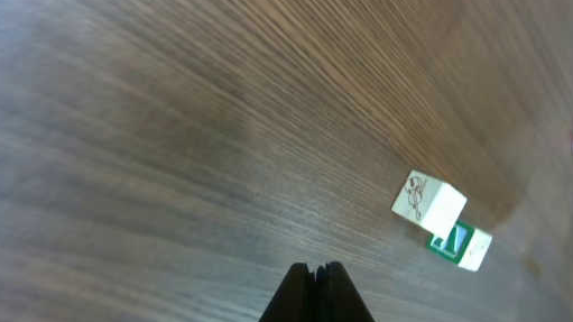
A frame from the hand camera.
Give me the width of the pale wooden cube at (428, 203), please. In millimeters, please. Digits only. 37
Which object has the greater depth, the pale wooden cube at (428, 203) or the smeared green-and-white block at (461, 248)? smeared green-and-white block
